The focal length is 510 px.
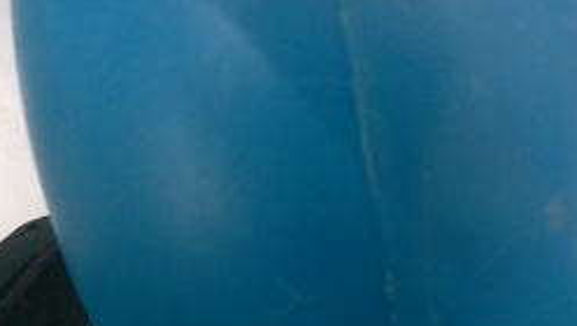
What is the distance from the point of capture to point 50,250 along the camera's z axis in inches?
3.02

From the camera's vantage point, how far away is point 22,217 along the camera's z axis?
0.686 feet

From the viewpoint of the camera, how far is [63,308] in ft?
0.26

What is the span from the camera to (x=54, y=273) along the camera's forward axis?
76mm
